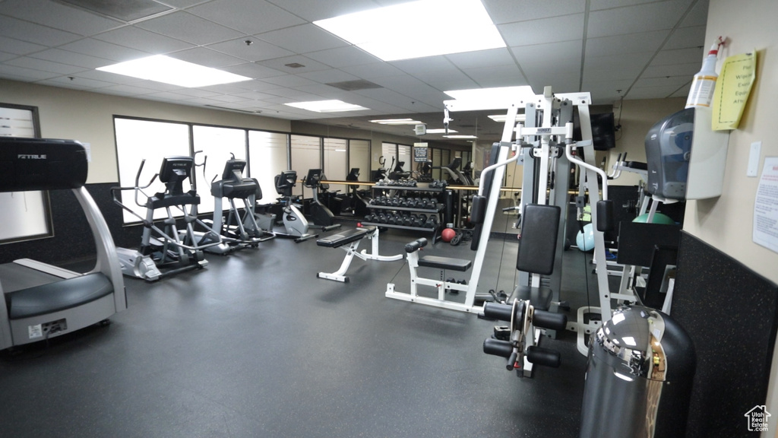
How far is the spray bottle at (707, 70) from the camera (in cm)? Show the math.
Edges: (718, 36), (699, 106)
True size: about 29.2 cm
Size in pixels = sqrt((718 - 699)^2 + (106 - 36)^2) = 73 px
Focal length: about 360 px
Depth = focal length * true size / size in pixels = 360 * 29.2 / 73 = 144.0 cm
